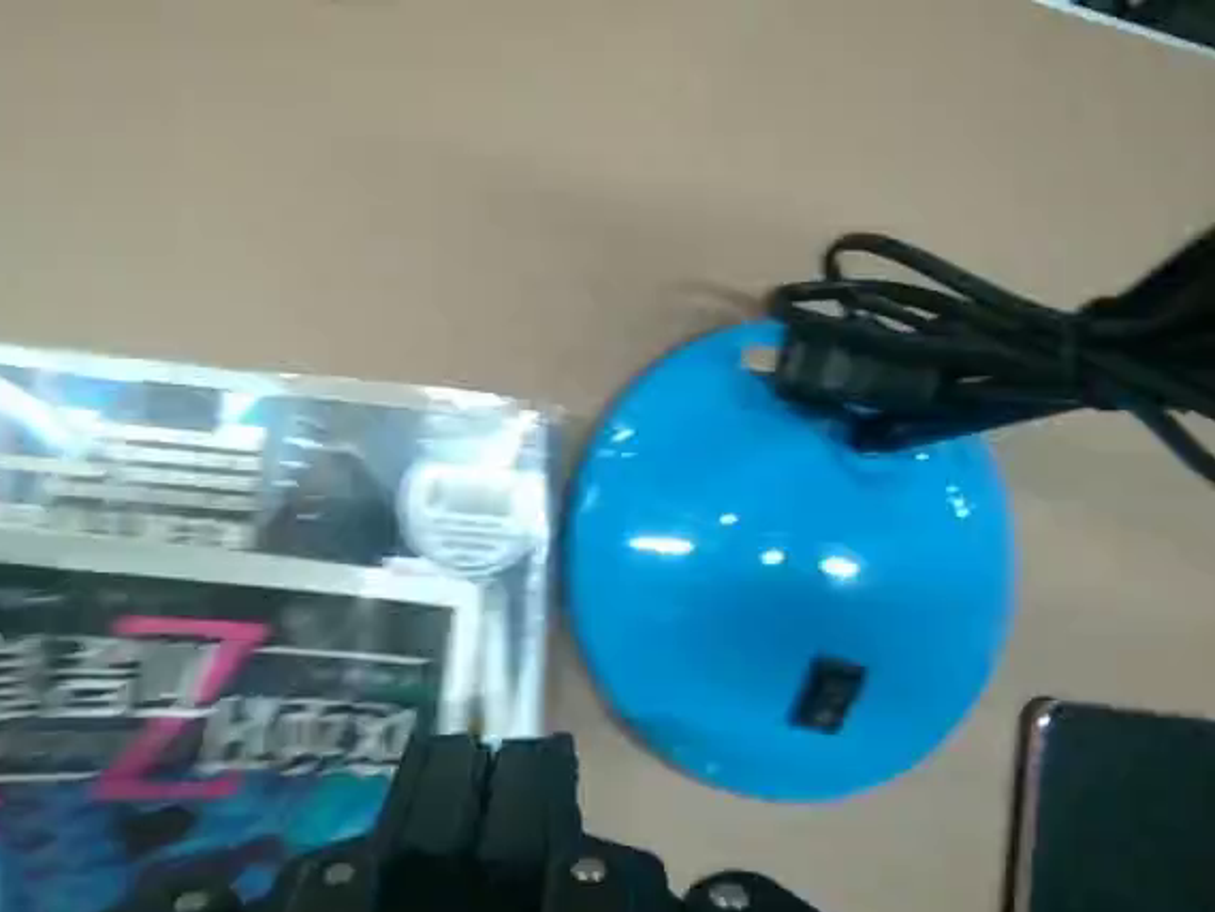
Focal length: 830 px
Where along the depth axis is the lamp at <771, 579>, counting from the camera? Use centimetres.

23.5 centimetres

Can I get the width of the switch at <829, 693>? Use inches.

0.6 inches

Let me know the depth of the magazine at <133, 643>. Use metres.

0.181 metres

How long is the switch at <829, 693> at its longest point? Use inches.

0.8 inches

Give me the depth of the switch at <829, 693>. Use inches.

8.2 inches

